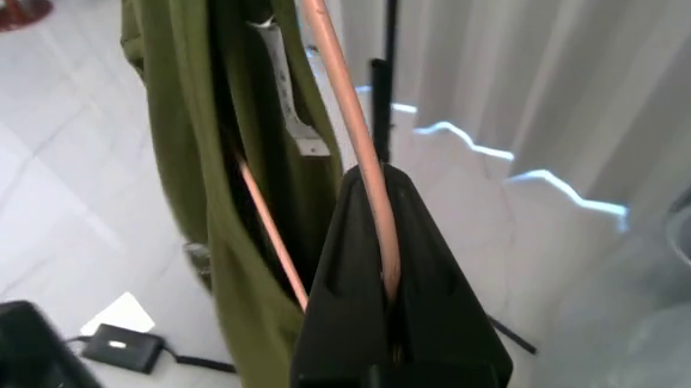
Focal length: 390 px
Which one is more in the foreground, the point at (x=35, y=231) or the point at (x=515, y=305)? Going with the point at (x=515, y=305).
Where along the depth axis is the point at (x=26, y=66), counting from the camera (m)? It's roughly 2.03 metres from the lens.
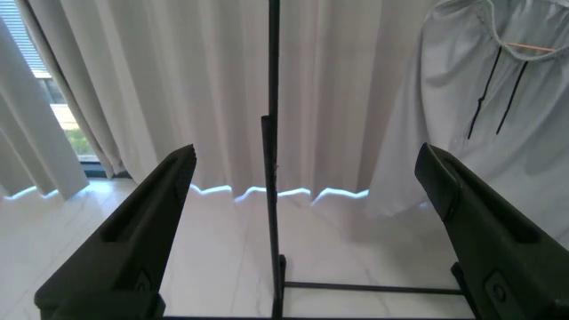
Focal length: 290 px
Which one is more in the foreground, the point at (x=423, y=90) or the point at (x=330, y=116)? Going with the point at (x=423, y=90).
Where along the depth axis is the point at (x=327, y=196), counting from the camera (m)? It's roughly 1.58 metres from the lens.
